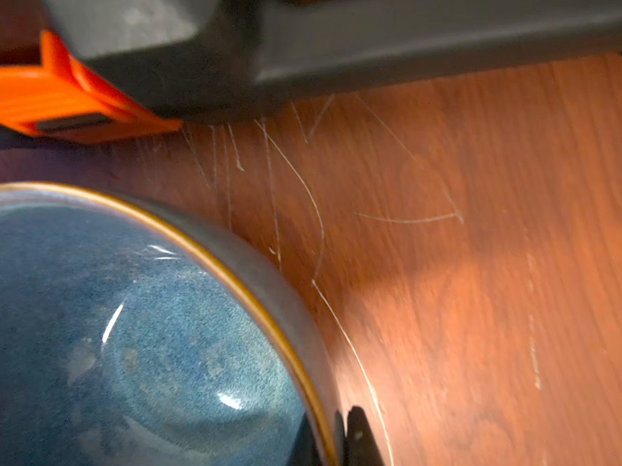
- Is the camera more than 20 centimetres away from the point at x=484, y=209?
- No
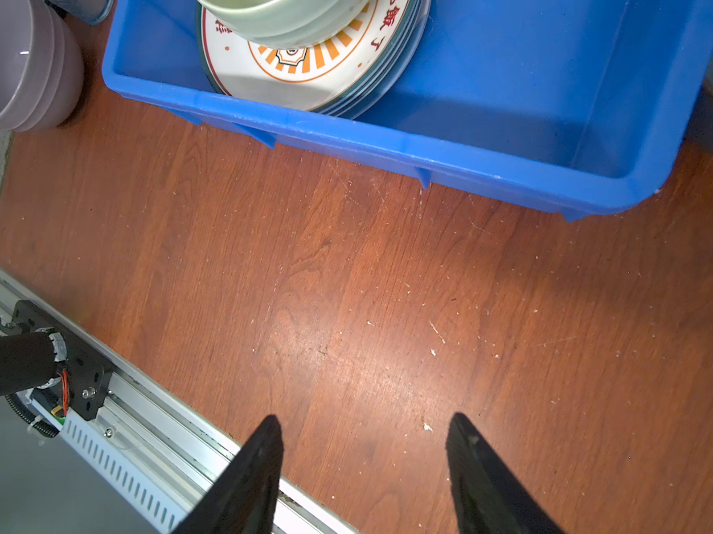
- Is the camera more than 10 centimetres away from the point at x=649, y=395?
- Yes
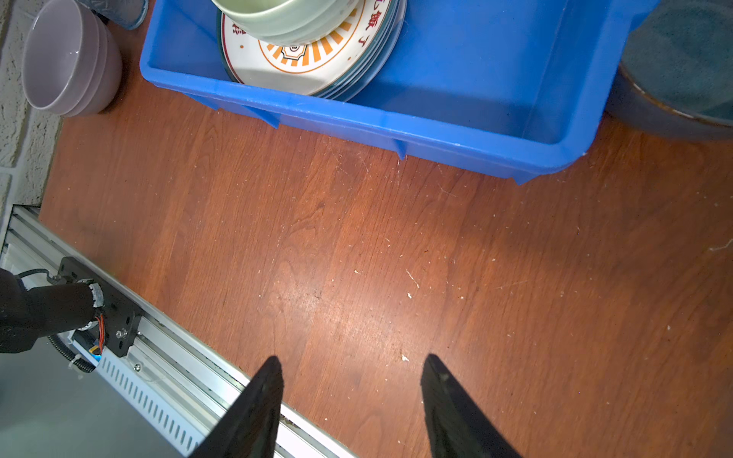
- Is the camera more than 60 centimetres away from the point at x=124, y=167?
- No
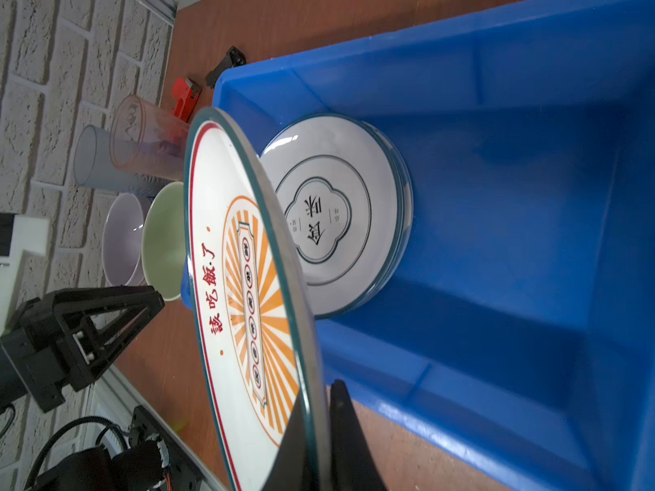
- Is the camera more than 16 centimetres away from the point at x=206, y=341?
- Yes
